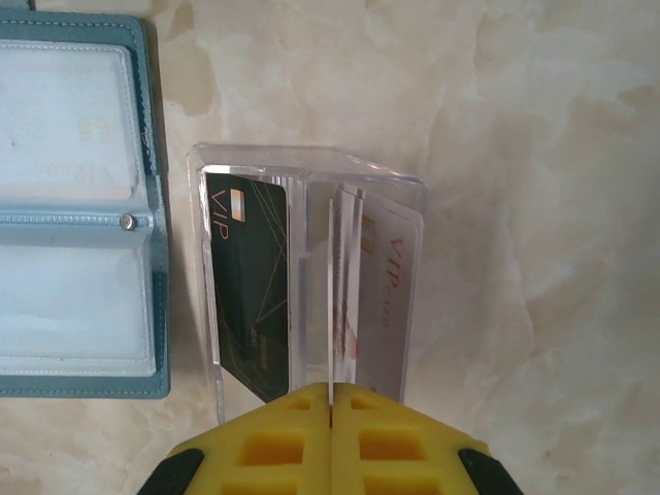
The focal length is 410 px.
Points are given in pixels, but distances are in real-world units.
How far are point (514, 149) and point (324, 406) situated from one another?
0.138 metres

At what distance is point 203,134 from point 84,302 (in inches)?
3.31

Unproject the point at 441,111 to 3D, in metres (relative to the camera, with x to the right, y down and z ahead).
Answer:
(0.045, -0.056, 0.162)

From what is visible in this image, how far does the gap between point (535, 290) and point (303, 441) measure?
158 millimetres

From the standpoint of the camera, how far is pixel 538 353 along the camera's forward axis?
200 millimetres

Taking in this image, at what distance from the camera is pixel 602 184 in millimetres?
172

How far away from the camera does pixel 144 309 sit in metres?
0.167

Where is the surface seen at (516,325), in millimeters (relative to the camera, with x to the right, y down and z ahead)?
(90, 35, 195)

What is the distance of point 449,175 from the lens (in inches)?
6.71

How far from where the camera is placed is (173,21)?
14.9cm

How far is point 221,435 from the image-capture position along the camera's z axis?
0.068 metres

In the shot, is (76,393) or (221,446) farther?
(76,393)

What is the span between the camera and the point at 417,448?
68mm

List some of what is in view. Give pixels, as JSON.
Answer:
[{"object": "clear stand", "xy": [307, 170]}, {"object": "credit cards", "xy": [248, 288]}]

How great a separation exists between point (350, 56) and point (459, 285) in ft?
0.358

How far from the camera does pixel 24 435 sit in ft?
0.697

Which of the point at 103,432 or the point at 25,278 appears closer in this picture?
the point at 25,278

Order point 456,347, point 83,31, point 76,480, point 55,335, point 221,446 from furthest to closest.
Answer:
point 76,480, point 456,347, point 55,335, point 83,31, point 221,446
